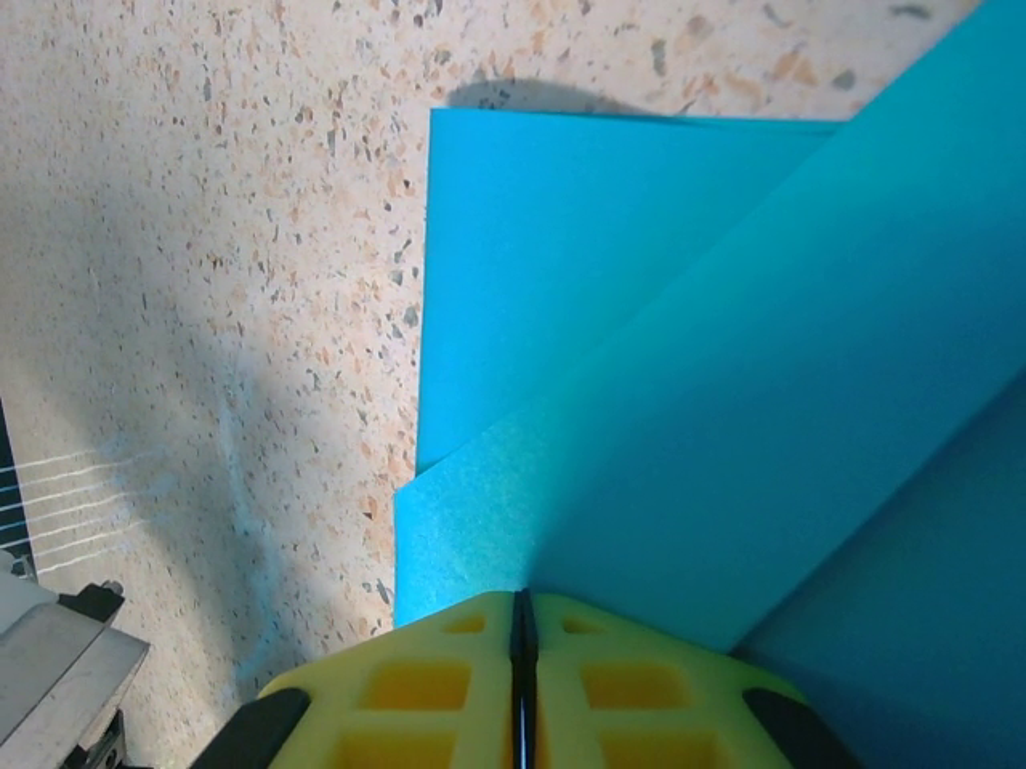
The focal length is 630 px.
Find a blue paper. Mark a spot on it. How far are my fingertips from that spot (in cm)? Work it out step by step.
Where the fingertips would meet: pixel (524, 624), depth: about 9.3 cm
Blue paper: pixel (707, 457), depth: about 6.4 cm
Ahead = object depth - fingertip depth = 6.4 - 9.3 = -2.9 cm
Right of the fingertips: about 1.8 cm
Down from the fingertips: about -2.8 cm
Total distance = sqrt(ahead^2 + right^2 + down^2) = sqrt((-2.9)^2 + 1.8^2 + (-2.8)^2) = 4.4 cm
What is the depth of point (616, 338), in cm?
6.9
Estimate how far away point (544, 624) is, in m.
0.077
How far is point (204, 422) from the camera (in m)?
0.181
